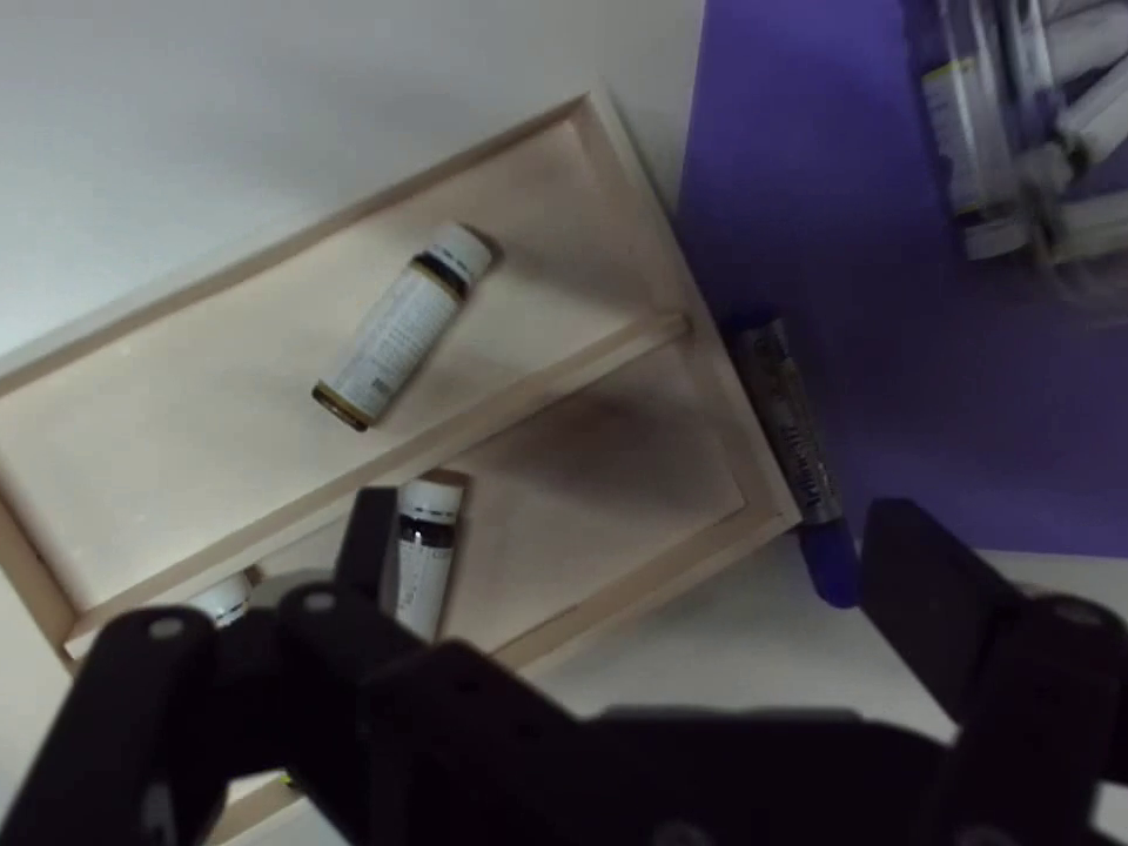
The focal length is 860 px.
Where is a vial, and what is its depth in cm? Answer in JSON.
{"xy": [408, 319], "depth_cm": 29.2}
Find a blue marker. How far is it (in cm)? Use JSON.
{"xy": [758, 338], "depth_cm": 32.0}
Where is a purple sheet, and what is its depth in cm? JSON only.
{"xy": [1014, 415], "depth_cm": 36.1}
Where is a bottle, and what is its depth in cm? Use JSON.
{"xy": [429, 497], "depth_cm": 31.5}
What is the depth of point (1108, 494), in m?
0.375
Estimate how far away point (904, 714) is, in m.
0.371
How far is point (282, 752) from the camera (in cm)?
11.6
